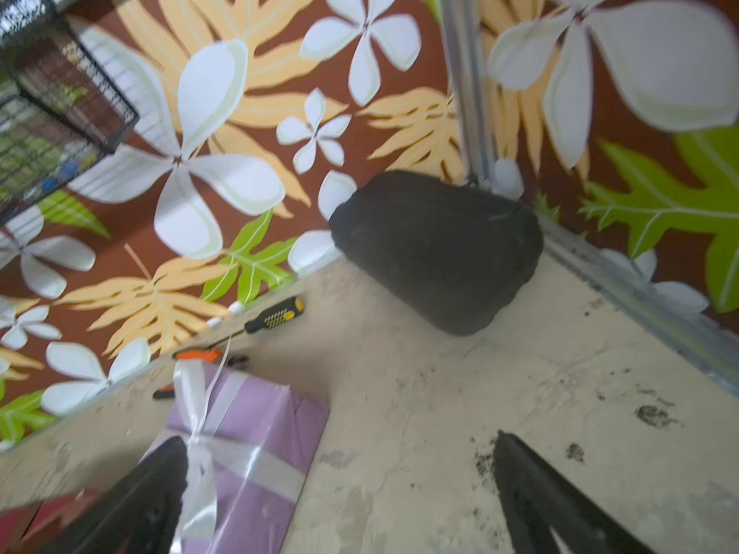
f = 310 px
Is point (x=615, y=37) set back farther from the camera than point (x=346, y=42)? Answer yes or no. No.
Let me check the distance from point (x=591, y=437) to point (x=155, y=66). About 0.515 m, straight-line.
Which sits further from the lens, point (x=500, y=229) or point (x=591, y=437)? Point (x=500, y=229) is farther.
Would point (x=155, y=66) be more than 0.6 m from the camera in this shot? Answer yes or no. No.
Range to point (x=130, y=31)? 0.290 m from the camera.
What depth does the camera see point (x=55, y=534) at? 0.246 m, roughly.
